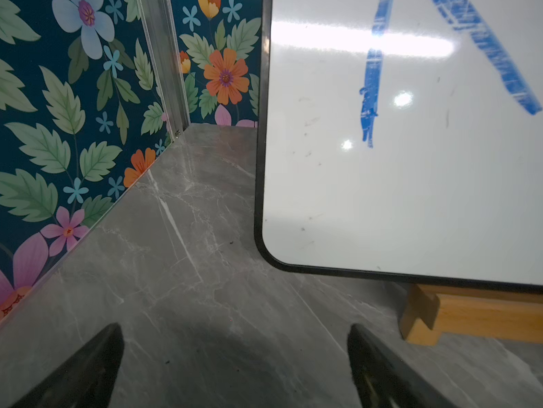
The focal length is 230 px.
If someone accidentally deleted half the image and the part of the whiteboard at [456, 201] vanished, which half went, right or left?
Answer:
right
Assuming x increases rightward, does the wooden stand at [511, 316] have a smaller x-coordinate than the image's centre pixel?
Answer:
no
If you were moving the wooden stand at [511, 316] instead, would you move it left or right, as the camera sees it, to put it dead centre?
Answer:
left
